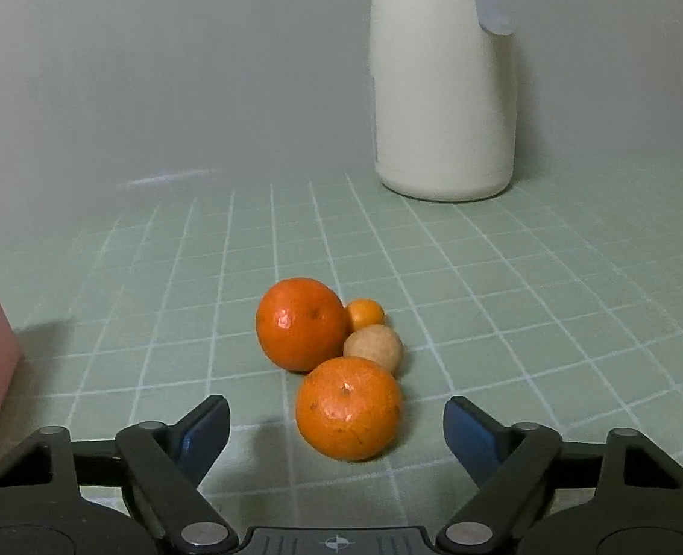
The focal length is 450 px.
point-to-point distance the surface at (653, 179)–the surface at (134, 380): 54.3cm.
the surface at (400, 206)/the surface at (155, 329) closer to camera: The surface at (155, 329).
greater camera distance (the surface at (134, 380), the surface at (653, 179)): The surface at (653, 179).
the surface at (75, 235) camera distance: 40.6cm.
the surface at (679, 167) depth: 46.9cm.
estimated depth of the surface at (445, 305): 25.8cm.
